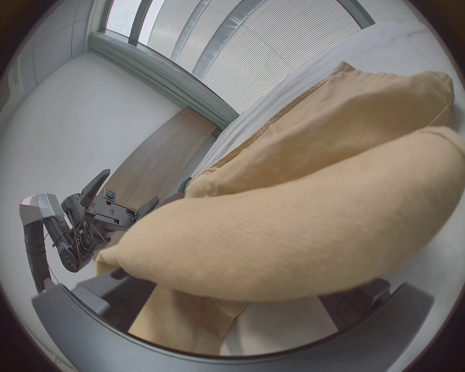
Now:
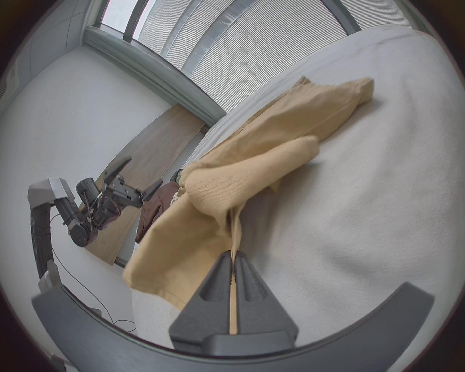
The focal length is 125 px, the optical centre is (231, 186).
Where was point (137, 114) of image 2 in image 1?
[146, 118]
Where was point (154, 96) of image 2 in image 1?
[163, 99]
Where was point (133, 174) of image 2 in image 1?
[140, 181]
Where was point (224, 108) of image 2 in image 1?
[237, 110]
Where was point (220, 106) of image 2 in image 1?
[232, 108]
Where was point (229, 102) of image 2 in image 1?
[242, 103]
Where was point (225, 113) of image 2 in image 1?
[238, 115]
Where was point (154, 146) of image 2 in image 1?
[164, 151]
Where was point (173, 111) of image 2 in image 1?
[183, 114]
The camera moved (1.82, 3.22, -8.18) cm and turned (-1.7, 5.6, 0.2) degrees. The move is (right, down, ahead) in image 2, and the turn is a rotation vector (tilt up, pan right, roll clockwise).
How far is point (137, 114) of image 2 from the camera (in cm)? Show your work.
Same point in image 1: (146, 118)
Lens distortion: too large to triangulate
Estimated depth ~ 92.0 cm
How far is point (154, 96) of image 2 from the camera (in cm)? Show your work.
Same point in image 1: (163, 99)
Lens distortion: too large to triangulate
Estimated depth ~ 104.4 cm
